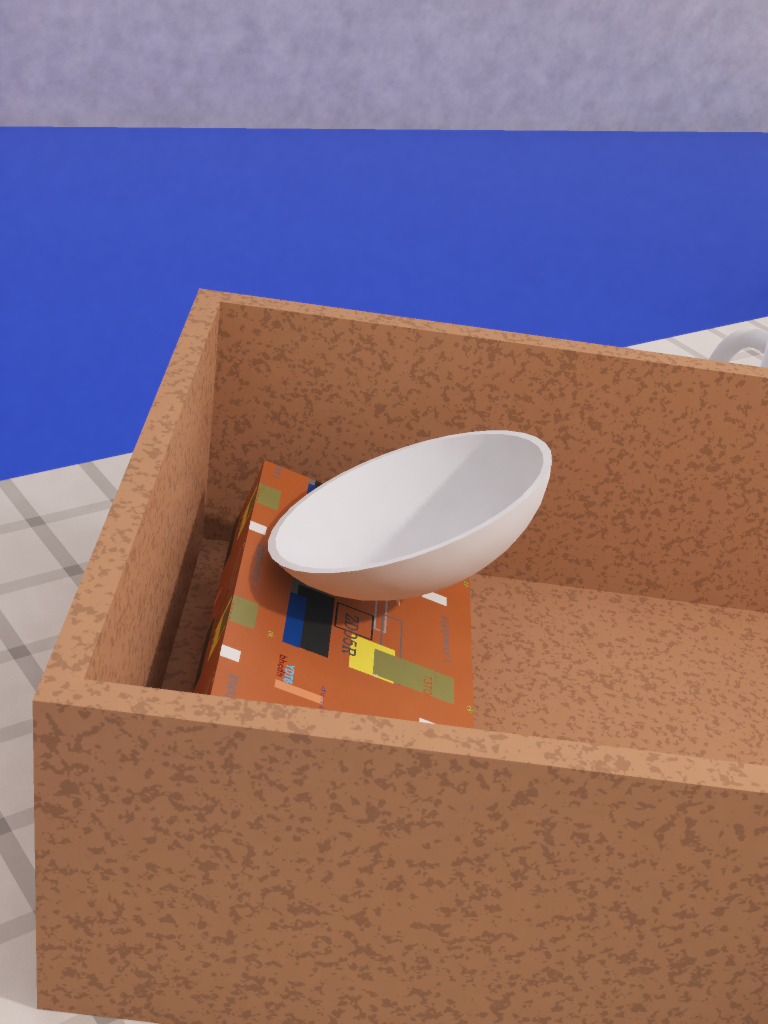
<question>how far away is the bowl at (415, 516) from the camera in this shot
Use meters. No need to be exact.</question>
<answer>0.5</answer>
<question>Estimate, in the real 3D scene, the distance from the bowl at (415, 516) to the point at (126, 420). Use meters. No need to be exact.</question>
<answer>1.7</answer>
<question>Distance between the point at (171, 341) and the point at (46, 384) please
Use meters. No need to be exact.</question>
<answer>0.3</answer>
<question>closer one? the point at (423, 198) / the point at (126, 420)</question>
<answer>point at (126, 420)</answer>
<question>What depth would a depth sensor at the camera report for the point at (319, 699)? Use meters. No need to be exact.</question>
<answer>0.4</answer>
